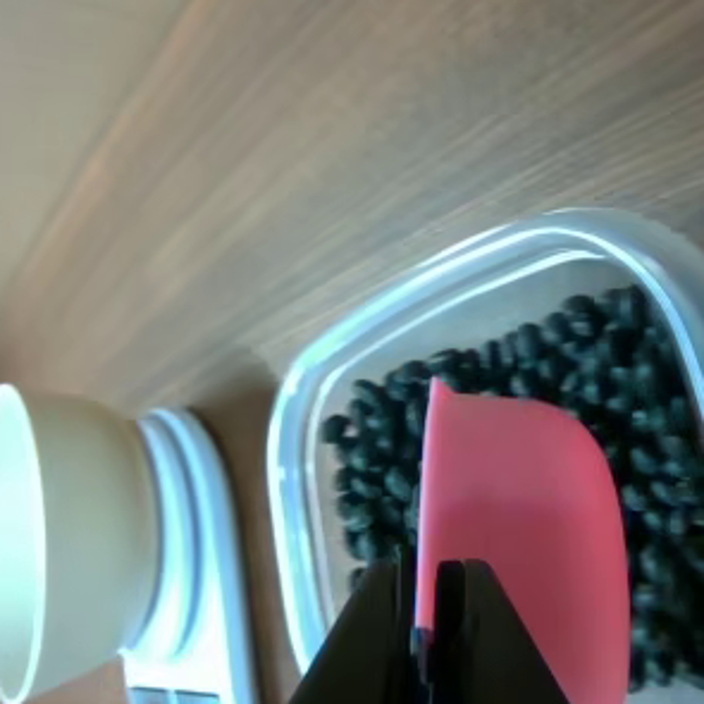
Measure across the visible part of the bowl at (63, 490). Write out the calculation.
Actual size ≈ 13.8 cm
Opposite edges: (64, 397), (64, 681)
Size in the image = 681 - 397 = 284 px
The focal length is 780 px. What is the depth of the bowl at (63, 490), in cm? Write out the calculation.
Depth = focal length * actual size / size in the image = 780 * 13.8 / 284 = 37.9 cm
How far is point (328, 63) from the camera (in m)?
0.36
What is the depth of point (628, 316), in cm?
17.6
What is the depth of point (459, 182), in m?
0.29
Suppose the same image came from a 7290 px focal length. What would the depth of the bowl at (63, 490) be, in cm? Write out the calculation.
Depth = focal length * actual size / size in the image = 7290 * 13.8 / 284 = 354.2 cm
